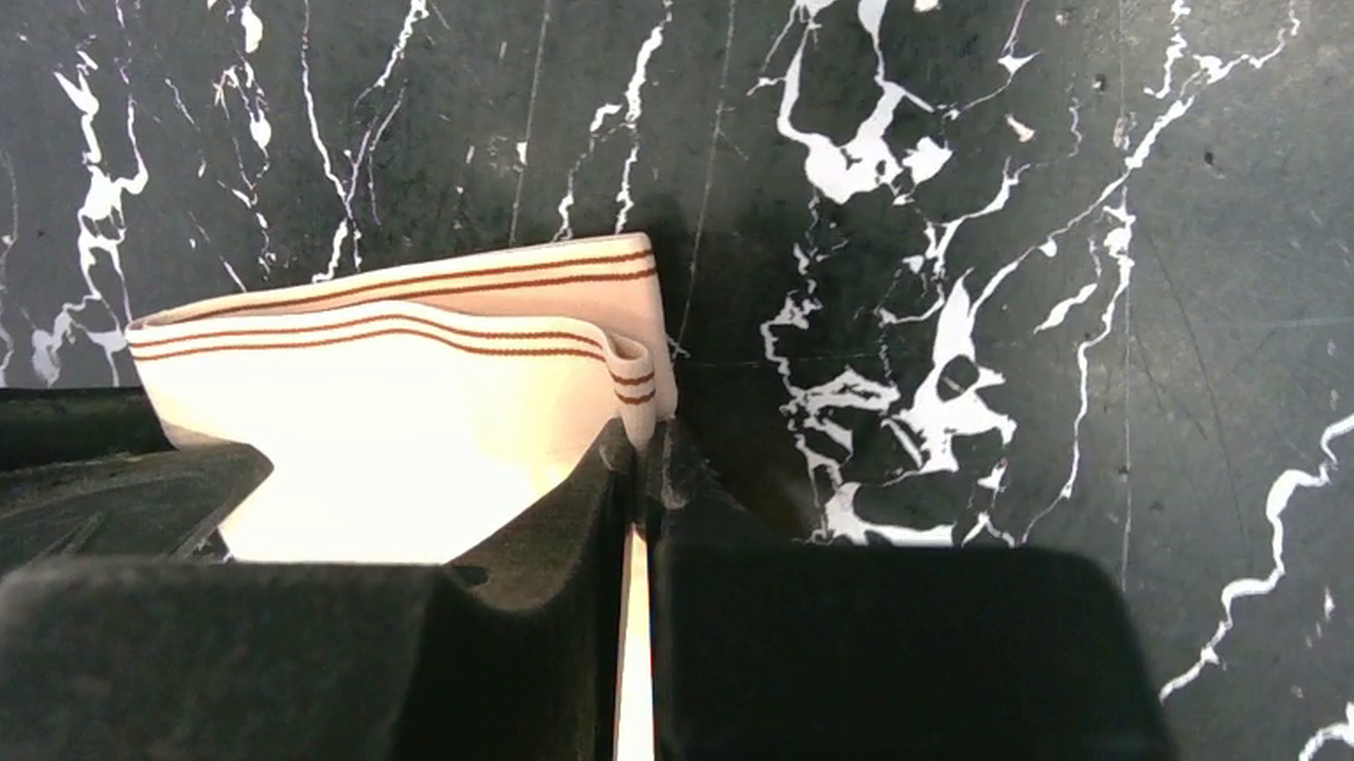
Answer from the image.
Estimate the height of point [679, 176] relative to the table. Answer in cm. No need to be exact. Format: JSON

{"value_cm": 0}

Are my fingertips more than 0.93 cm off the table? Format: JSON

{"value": true}

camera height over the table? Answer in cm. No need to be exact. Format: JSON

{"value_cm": 14}

